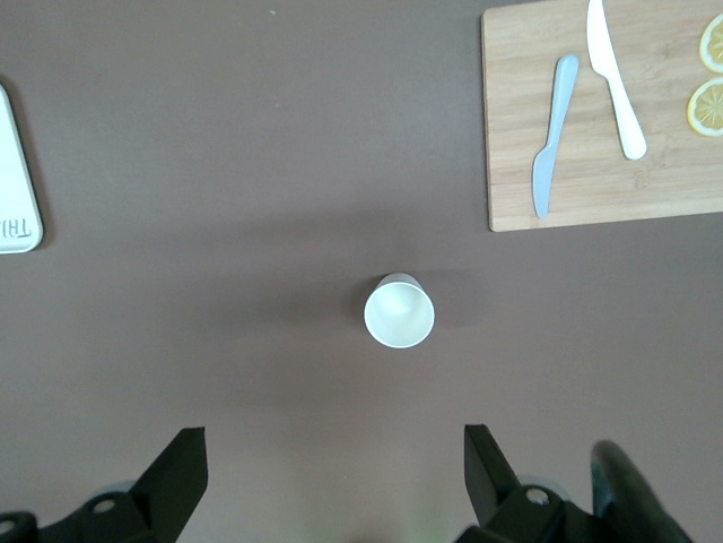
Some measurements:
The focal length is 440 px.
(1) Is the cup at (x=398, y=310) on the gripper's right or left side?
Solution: Right
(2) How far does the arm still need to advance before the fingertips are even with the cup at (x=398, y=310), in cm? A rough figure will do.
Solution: 37 centimeters
